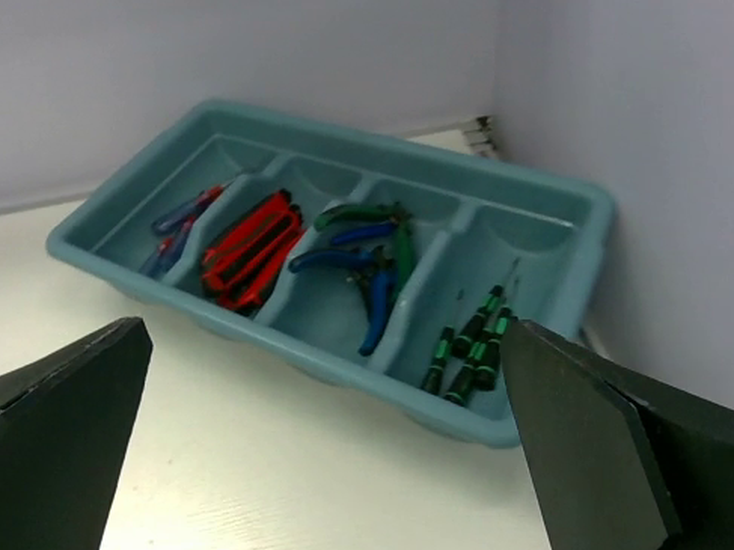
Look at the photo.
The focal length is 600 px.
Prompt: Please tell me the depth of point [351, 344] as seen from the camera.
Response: 0.578 m

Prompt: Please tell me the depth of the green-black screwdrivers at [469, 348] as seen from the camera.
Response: 0.541 m

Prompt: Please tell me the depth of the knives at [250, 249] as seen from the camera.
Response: 0.624 m

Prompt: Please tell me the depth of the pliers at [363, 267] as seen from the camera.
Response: 0.599 m

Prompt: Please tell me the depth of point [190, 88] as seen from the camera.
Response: 0.733 m

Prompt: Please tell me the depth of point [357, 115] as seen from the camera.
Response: 0.810 m

